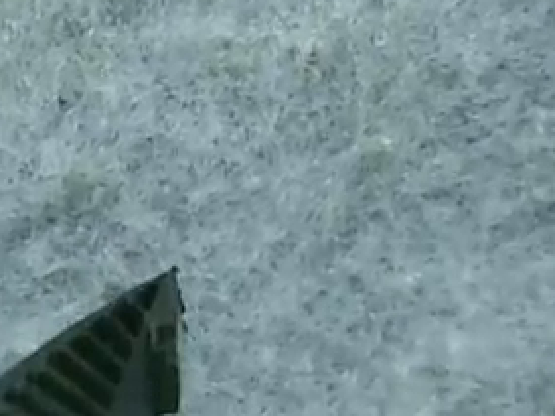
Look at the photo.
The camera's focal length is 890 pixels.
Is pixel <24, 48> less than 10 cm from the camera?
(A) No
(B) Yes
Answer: (A) No
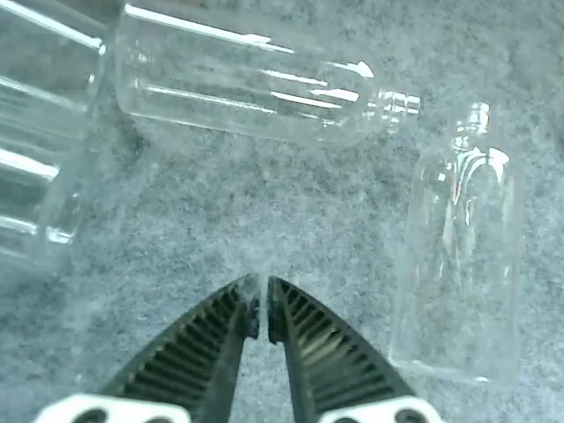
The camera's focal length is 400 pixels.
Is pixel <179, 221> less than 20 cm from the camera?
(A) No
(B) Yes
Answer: (B) Yes
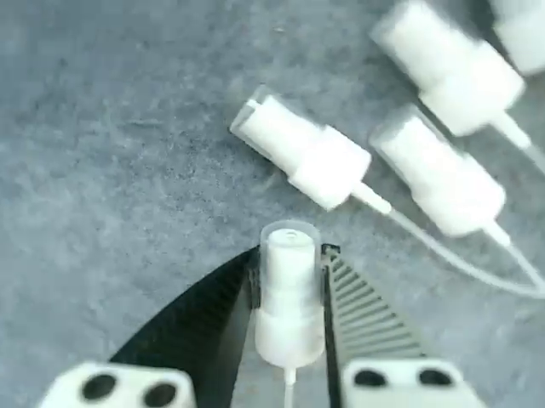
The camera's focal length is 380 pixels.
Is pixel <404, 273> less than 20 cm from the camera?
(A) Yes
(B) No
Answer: (A) Yes
